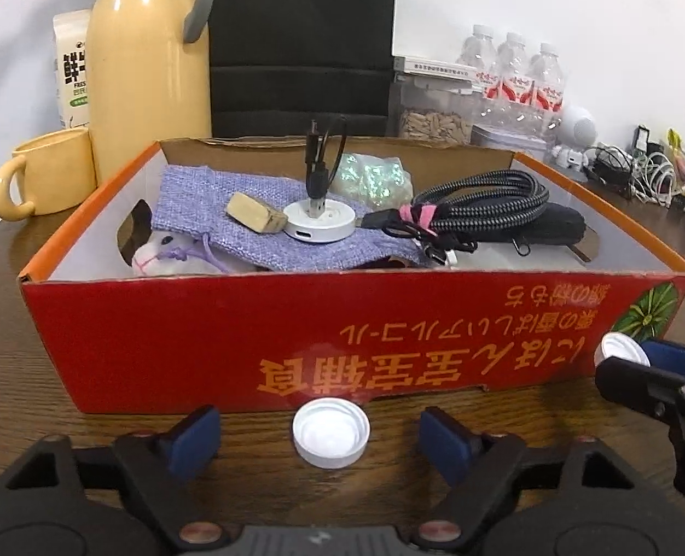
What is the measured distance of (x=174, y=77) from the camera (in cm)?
34.9

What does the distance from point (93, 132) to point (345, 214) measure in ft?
1.061

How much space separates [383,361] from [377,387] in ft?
0.053

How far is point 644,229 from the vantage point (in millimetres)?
213

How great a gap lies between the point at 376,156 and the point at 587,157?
537 mm

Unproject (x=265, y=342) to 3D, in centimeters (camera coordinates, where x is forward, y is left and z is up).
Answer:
(14.2, 2.7, -2.3)

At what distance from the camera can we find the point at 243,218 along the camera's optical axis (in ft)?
0.617

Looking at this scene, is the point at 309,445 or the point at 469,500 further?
the point at 309,445

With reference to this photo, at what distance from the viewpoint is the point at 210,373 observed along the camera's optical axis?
0.146m

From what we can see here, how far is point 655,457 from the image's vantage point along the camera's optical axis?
0.148 m

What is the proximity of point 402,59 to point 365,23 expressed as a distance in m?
0.071

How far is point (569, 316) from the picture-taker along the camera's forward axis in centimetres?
16.2

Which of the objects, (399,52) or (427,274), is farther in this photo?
(399,52)

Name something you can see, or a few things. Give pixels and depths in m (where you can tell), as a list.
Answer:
- purple pouch (192, 202): 0.184 m
- red cardboard box (324, 331): 0.143 m
- cable (317, 181)
- white bottle cap (331, 433): 0.150 m
- mug (45, 177): 0.335 m
- braided cord (483, 199)

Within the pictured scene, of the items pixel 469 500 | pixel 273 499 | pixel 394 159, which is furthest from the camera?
pixel 394 159

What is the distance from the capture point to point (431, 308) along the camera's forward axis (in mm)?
145

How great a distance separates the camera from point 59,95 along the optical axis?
38.7 centimetres

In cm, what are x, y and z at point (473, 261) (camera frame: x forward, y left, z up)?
(21.2, -7.0, 1.0)
